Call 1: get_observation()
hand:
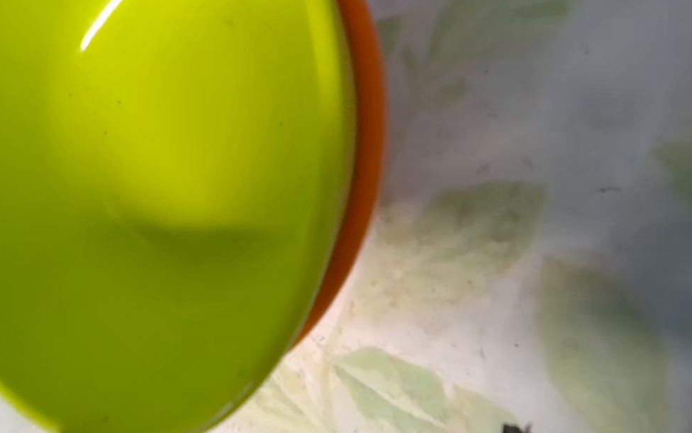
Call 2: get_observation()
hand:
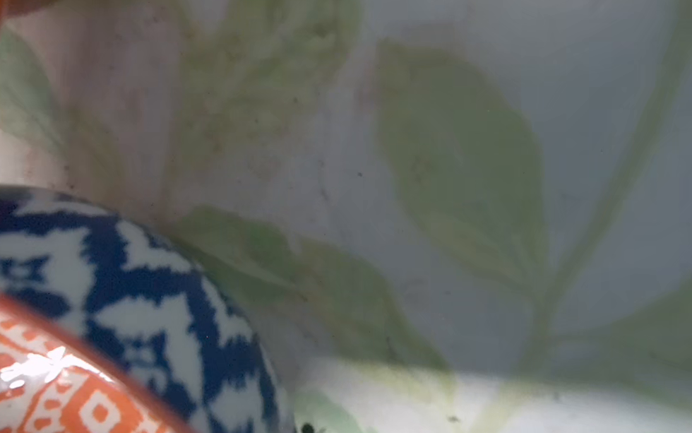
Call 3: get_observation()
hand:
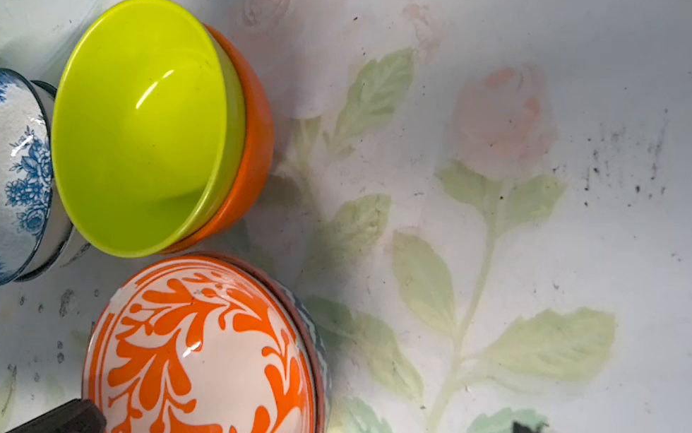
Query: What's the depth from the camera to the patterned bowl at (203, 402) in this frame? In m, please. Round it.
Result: 0.24 m
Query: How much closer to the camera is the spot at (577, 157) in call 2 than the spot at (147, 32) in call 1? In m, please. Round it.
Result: 0.03 m
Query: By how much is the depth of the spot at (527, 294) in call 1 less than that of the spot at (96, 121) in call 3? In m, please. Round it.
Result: 0.09 m
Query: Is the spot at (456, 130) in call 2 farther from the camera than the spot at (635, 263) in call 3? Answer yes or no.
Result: no
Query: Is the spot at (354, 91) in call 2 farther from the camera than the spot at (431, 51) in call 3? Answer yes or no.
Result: no
